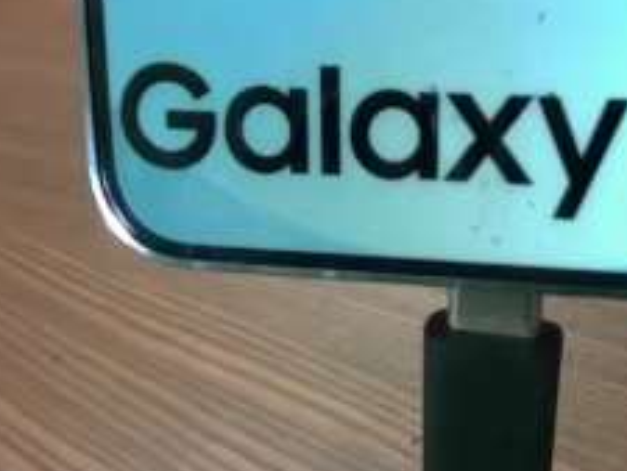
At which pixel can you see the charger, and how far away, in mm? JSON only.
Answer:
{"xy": [491, 413], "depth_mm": 85}

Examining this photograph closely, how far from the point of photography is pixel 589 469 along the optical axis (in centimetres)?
31.2

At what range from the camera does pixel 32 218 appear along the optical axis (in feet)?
1.631

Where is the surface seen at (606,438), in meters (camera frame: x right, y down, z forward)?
(0.105, 0.073, 0.310)

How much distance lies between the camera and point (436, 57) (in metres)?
0.073

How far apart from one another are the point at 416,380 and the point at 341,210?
0.947 feet

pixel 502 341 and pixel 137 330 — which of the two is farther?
pixel 137 330

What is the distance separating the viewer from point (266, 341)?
40.1 cm

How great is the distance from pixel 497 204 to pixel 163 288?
1.233 feet

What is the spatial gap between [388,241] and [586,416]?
10.39 inches

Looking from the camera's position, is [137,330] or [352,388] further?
[137,330]

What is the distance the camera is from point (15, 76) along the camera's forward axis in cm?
52.6

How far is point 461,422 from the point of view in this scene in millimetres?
86

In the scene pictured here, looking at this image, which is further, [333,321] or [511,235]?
[333,321]

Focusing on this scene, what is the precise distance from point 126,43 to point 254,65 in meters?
0.011

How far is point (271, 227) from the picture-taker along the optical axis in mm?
80

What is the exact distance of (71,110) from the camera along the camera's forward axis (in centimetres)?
49.7

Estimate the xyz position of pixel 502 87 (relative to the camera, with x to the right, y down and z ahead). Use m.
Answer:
(0.015, -0.012, 0.072)
